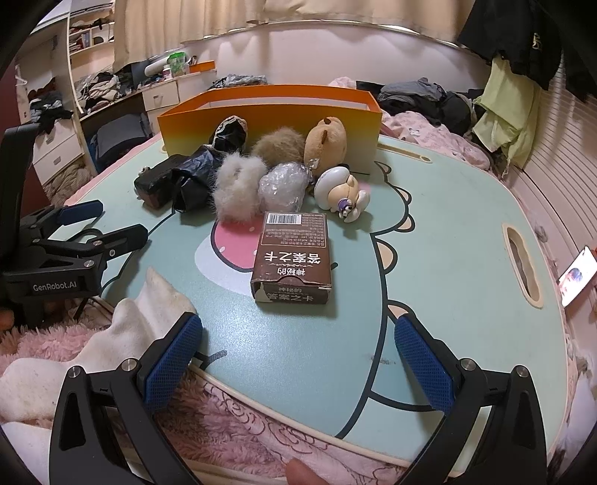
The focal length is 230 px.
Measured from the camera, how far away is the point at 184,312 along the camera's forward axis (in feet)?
0.33

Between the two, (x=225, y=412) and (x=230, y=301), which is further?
(x=230, y=301)

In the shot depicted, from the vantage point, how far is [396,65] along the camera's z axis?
905 mm

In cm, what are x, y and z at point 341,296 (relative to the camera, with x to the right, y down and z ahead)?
(2.5, 2.5, 12.4)

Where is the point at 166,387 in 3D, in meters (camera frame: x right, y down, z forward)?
(-0.049, 0.052, 0.065)

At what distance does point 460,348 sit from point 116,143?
1.98 meters

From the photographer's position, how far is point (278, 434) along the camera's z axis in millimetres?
77

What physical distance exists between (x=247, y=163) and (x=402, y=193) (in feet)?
0.46

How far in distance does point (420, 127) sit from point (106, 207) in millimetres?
923

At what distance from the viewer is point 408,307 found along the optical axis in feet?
0.39

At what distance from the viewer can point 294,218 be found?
137mm

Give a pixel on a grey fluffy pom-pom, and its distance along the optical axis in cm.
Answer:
(236,186), 14.5 cm

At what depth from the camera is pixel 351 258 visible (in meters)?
0.14

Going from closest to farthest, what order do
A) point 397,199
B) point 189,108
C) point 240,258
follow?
point 240,258, point 397,199, point 189,108

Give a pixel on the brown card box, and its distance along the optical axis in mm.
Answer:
(293, 257), 117 mm

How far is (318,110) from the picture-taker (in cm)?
17.1

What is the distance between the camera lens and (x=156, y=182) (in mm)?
163

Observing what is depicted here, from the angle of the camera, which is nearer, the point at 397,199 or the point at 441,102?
the point at 397,199

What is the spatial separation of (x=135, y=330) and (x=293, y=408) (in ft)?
0.28

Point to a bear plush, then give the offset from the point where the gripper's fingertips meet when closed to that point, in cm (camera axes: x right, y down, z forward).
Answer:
[324,143], offset (1.8, -11.1, 1.8)

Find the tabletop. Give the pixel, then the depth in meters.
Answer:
(447, 231), 0.161 meters

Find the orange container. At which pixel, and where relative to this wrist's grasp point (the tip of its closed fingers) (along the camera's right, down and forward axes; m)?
(269, 111), offset (-0.026, -0.161, 0.049)
